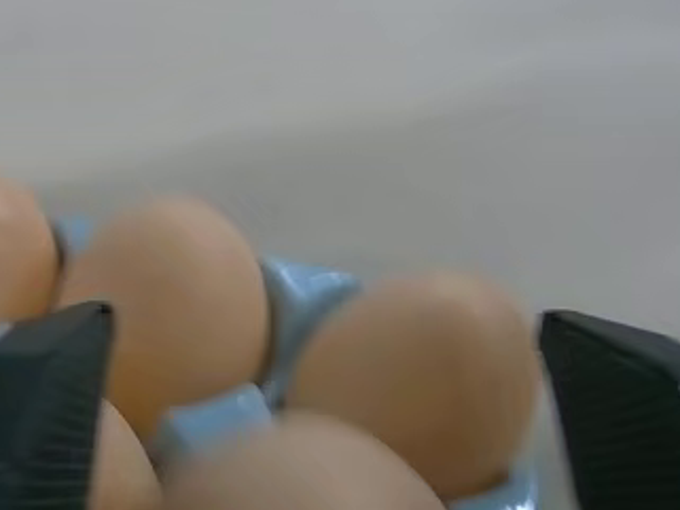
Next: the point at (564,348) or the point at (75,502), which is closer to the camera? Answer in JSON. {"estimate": "point at (75,502)"}
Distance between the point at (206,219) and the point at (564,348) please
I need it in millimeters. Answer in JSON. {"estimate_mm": 84}
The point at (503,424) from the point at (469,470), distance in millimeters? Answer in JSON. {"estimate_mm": 9}
